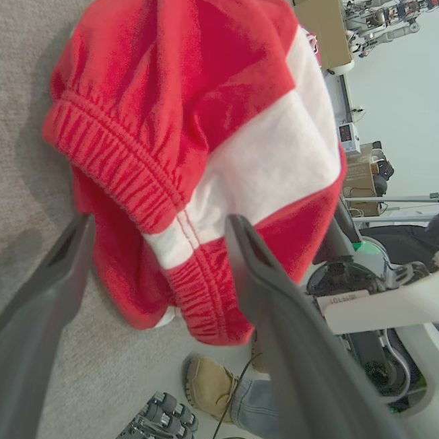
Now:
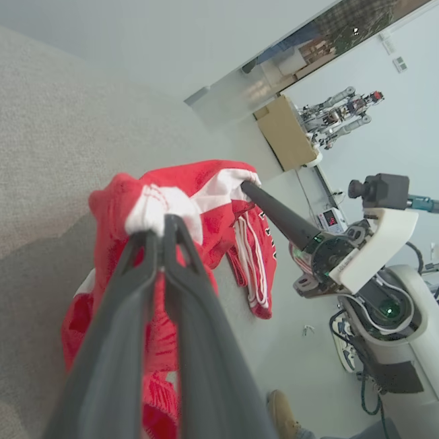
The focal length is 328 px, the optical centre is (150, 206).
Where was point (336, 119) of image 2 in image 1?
[381, 22]
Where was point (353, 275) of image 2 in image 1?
moved
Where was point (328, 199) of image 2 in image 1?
[346, 115]
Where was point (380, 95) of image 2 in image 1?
[437, 1]
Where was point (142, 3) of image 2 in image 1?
out of view
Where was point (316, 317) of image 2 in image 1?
hidden
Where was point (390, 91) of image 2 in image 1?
out of view
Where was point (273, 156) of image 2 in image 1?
hidden
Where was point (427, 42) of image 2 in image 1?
out of view
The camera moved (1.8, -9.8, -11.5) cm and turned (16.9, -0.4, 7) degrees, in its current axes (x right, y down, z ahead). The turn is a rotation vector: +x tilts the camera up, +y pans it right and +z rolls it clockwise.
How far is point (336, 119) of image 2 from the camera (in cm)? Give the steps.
Same point in image 1: (381, 22)
Lens distortion: too large to triangulate
Depth by eye ≈ 330.2 cm
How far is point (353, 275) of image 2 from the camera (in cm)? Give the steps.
Same point in image 1: it moved, so can't triangulate
Depth by eye ≈ 25.7 cm
